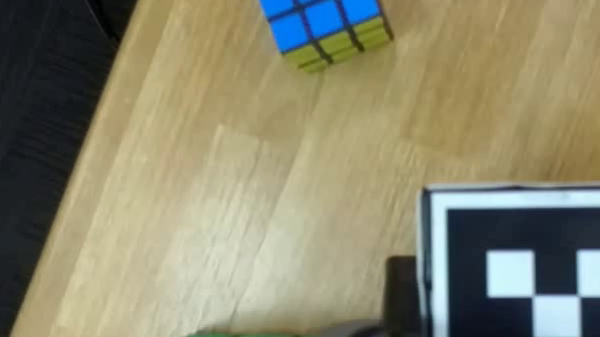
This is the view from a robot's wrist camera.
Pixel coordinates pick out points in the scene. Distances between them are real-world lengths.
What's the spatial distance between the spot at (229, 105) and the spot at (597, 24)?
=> around 110 mm
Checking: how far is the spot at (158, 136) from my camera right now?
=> around 234 mm
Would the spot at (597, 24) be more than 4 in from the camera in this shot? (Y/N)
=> Y
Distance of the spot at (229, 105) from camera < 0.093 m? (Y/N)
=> N
